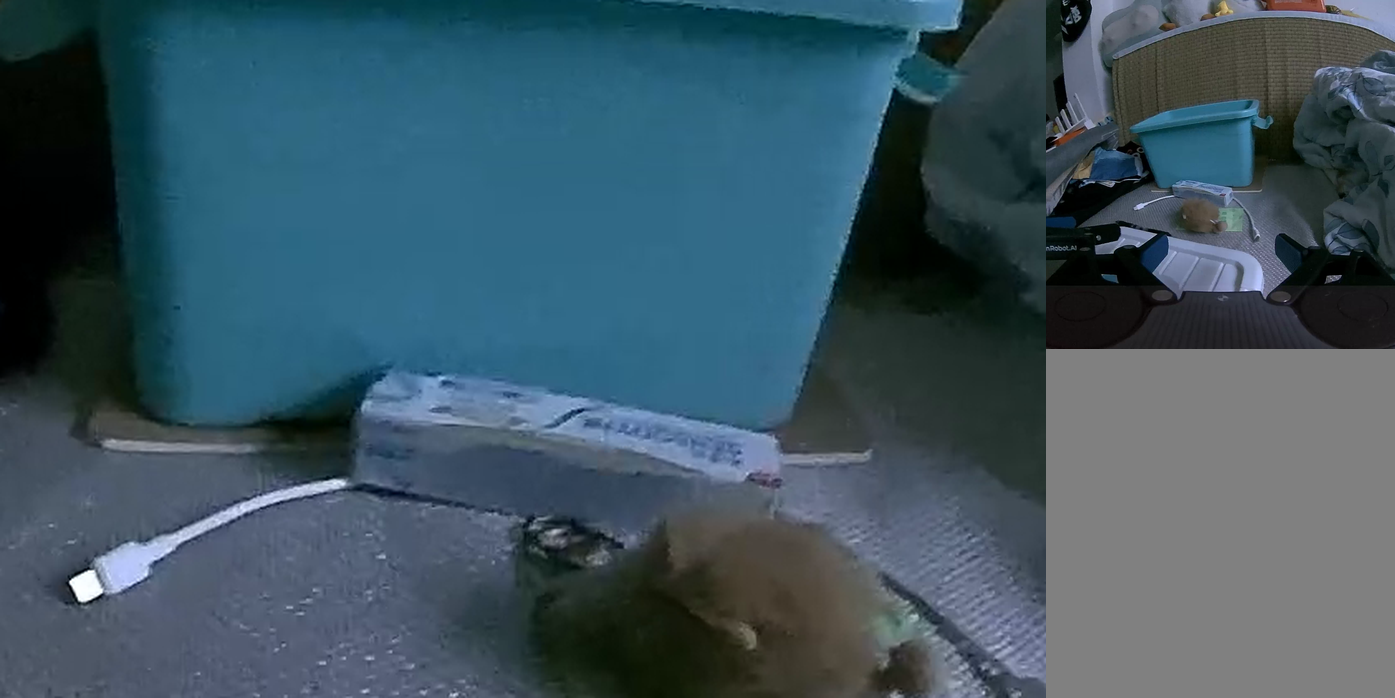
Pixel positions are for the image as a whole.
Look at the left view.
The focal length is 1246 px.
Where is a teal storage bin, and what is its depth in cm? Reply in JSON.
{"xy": [488, 166], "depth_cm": 33.3}
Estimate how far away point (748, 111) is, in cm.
32.7
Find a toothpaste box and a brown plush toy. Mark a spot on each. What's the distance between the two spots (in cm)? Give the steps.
Toothpaste box: pixel (561, 443), depth ≈ 34.0 cm
Brown plush toy: pixel (735, 622), depth ≈ 25.5 cm
Difference across the image ≈ 4.6 cm
Depth difference = 34.0 - 25.5 = 8.5 cm
Distance = sqrt(difference across the image^2 + depth difference^2) = sqrt(4.6^2 + 8.5^2) = 9.7 cm
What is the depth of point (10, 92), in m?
0.522
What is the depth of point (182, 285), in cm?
35.0
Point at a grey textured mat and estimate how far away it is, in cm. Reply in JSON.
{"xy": [321, 630], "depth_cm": 30.2}
